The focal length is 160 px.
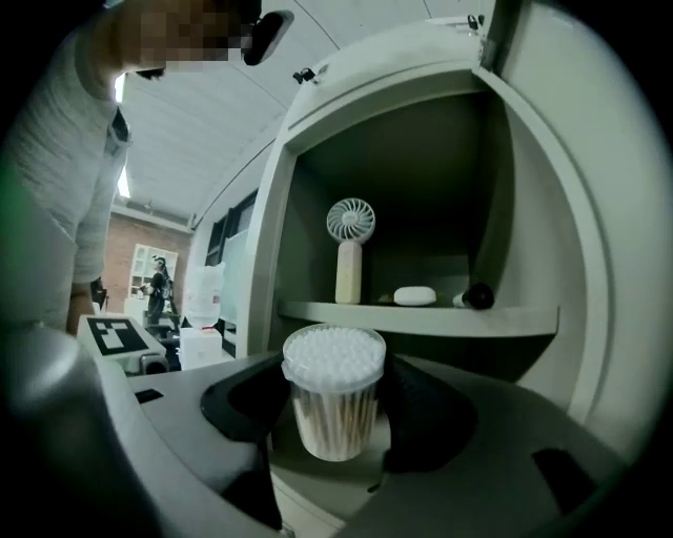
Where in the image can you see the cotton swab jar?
(334, 371)

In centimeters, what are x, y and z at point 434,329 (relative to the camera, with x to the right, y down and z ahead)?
(7.6, 4.5, 10.8)

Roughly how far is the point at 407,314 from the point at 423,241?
0.385m

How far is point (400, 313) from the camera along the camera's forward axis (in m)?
0.124

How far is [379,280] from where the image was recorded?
482mm

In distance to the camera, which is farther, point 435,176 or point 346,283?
point 435,176

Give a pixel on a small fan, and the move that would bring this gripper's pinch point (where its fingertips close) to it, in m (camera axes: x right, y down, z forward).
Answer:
(348, 259), offset (0.021, -0.068, 0.078)

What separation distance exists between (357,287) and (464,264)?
371mm

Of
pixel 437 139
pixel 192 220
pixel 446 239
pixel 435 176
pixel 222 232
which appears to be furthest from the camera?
pixel 192 220

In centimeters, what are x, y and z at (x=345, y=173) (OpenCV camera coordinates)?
(1.6, -18.4, 26.9)

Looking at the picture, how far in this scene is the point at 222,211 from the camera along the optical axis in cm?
249.3

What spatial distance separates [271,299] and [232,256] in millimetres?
2378

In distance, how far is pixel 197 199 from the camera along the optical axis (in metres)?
2.258

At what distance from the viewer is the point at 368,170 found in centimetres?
25.5

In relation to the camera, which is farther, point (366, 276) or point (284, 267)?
point (366, 276)

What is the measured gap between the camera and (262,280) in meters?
0.162

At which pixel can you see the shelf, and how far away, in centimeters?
[421, 314], 11.5 centimeters

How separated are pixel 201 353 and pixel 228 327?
2030mm

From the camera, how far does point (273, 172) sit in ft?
0.576

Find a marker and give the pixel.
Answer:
[476,296]

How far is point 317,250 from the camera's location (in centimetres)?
28.0
